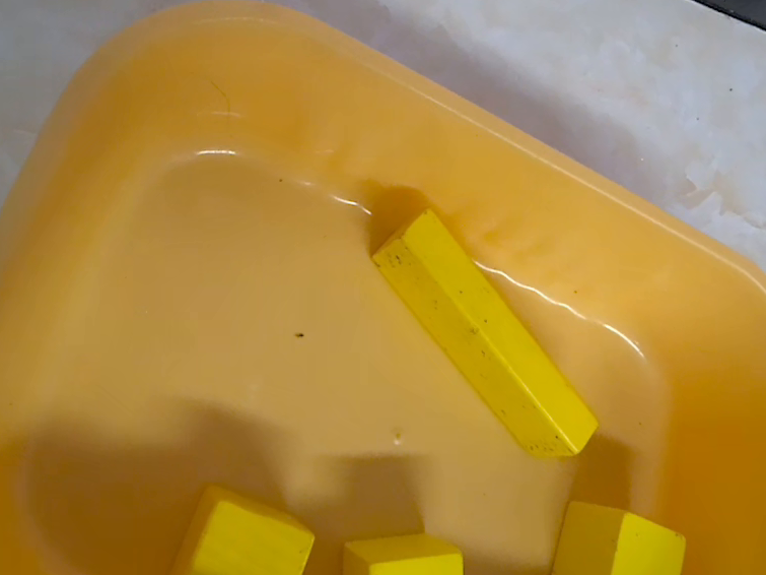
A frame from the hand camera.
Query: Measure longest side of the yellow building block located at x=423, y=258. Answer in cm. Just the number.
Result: 8.9
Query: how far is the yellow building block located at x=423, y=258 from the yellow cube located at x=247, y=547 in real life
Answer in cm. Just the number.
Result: 9.4
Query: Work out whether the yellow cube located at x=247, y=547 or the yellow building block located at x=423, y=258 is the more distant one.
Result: yellow building block
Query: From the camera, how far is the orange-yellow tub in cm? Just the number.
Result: 20.9
